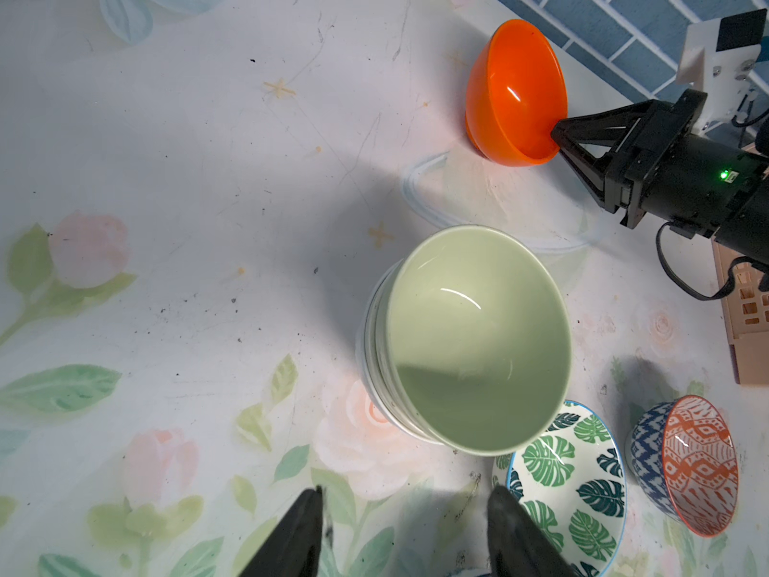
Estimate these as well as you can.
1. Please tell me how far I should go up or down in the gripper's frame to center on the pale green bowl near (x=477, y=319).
Down by 2.1 centimetres
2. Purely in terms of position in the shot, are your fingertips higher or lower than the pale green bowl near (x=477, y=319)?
Lower
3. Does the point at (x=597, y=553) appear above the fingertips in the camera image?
No
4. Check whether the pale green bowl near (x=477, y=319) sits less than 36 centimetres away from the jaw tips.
Yes
